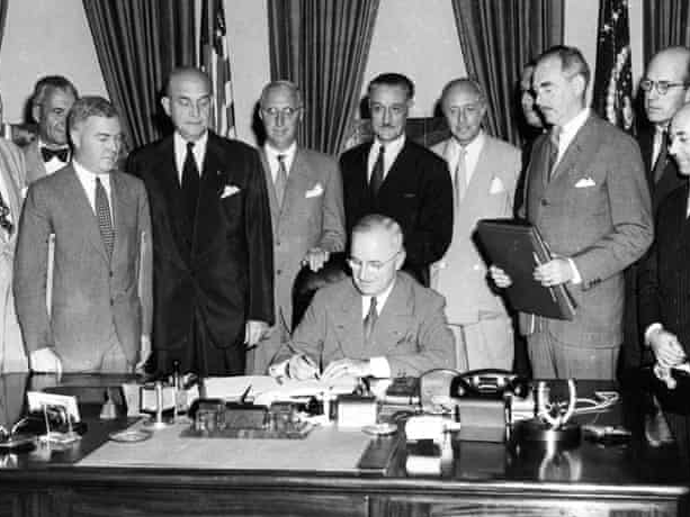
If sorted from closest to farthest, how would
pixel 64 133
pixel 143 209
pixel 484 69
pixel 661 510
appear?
1. pixel 661 510
2. pixel 143 209
3. pixel 64 133
4. pixel 484 69

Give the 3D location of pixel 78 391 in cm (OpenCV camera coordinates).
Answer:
(-91, 45, 345)

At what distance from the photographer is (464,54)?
6.91 m

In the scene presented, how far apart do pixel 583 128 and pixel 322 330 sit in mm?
1349

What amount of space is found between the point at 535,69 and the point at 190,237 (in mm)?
1726

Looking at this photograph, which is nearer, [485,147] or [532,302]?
[532,302]

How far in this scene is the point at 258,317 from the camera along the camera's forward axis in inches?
186

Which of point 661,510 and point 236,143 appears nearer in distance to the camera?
point 661,510

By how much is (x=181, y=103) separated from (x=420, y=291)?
5.37 ft

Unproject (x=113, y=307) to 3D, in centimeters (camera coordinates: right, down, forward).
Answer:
(-96, 20, 422)

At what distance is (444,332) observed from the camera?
3670mm

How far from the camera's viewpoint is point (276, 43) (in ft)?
24.0

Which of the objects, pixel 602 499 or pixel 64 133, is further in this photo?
pixel 64 133

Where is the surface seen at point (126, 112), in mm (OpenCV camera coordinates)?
(-1580, -1055, 7358)

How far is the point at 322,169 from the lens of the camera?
5.11m

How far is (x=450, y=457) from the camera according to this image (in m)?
2.63

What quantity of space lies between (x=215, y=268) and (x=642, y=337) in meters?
1.92

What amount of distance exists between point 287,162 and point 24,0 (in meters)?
3.33

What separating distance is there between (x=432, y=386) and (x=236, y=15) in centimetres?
502

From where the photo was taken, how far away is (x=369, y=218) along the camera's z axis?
359 cm

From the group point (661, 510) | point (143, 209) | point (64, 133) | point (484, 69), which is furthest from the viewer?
point (484, 69)

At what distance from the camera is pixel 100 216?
4238 millimetres

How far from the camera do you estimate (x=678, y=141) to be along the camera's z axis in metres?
3.70
